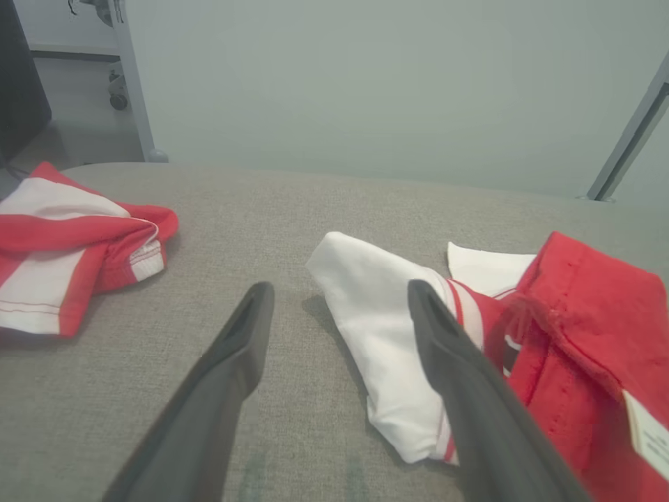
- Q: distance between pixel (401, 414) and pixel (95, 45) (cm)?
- Somewhere around 311.4 centimetres.
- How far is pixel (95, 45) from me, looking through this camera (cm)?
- The depth is 235.2 centimetres.
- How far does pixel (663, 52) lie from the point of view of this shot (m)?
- Pixel (663, 52) sits about 0.588 metres away.
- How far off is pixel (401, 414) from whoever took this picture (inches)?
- That's 6.4 inches.
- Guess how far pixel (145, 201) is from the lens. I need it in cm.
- 34.5 centimetres or so.
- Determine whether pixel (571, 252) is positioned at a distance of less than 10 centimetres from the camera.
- No.
